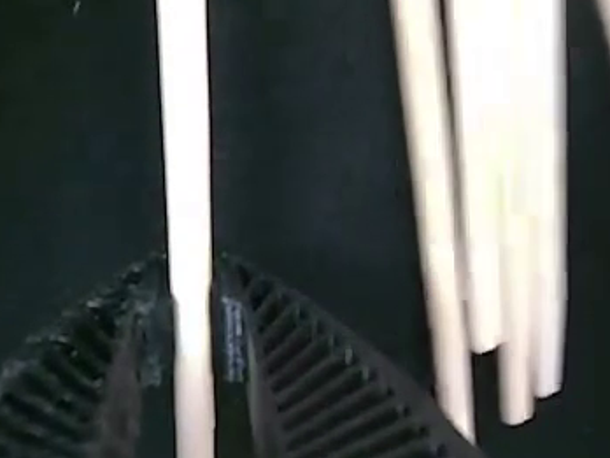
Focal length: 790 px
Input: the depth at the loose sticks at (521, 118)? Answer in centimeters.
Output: 14
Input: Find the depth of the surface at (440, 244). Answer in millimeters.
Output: 150
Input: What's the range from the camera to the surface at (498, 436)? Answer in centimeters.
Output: 17
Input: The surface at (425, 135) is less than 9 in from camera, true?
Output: Yes.
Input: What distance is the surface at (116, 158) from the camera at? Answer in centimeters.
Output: 14
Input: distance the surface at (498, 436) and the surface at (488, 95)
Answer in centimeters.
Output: 7
